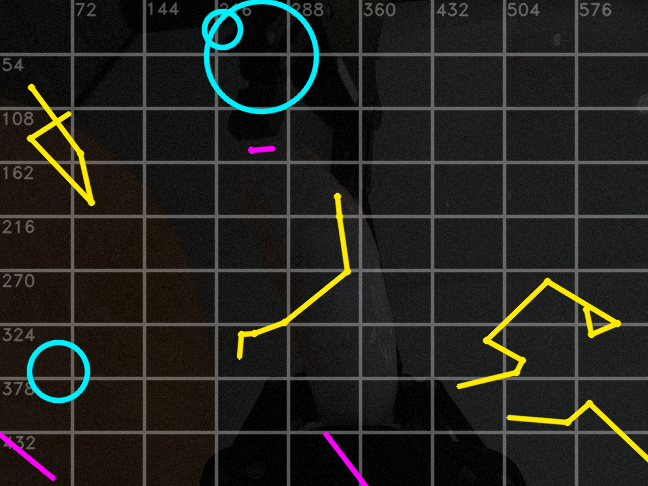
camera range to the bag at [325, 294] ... 133 mm
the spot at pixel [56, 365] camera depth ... 283 mm
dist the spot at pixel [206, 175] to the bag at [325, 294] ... 1071 mm
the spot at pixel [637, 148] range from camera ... 1007 mm
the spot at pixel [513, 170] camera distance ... 996 mm
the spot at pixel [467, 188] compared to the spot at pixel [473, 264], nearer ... The spot at pixel [473, 264]
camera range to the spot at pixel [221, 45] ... 1874 mm
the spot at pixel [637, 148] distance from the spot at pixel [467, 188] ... 467 mm
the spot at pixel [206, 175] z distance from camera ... 1128 mm
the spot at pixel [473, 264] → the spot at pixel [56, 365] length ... 708 mm
